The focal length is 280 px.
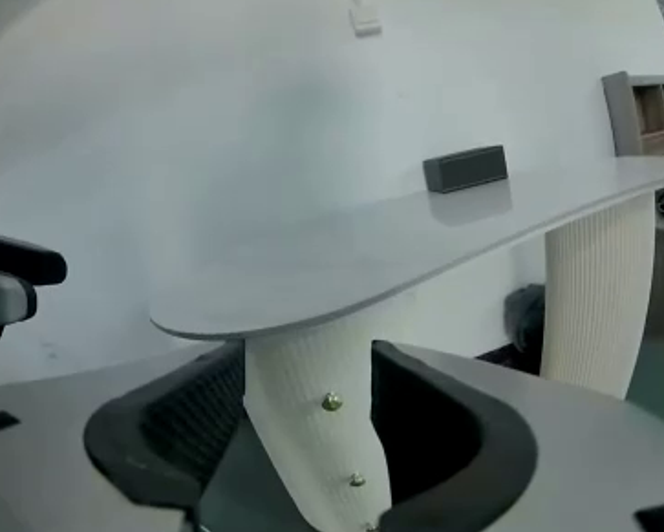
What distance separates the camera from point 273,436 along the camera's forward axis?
460 millimetres

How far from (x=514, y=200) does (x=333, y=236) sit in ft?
1.22

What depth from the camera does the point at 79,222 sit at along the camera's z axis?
32.13 inches

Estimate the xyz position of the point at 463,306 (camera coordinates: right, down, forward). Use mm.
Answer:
(474, 156, 987)

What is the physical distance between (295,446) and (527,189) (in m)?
0.69

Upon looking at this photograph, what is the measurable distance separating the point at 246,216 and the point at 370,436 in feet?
2.23

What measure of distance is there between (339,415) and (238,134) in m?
0.78

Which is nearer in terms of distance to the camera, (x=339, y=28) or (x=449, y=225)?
(x=449, y=225)

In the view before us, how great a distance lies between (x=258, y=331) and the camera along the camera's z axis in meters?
0.27

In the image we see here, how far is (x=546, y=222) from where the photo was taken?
34.6 centimetres

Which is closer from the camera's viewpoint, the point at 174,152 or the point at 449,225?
the point at 449,225

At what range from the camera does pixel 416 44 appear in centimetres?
69.5

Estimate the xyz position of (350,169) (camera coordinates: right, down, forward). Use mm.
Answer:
(60, -294, 811)

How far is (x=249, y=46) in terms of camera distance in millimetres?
666

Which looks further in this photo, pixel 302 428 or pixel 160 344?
pixel 160 344

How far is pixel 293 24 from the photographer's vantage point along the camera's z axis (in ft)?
2.14

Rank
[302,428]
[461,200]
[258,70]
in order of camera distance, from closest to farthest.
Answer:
[302,428] < [461,200] < [258,70]

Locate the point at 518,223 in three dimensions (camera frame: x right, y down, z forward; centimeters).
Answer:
(27.1, -5.0, 36.6)

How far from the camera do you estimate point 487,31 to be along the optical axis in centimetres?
68.5

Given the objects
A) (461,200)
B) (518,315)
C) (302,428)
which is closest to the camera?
(302,428)

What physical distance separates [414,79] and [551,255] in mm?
646

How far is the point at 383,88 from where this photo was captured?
0.74m

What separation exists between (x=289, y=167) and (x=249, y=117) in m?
0.20
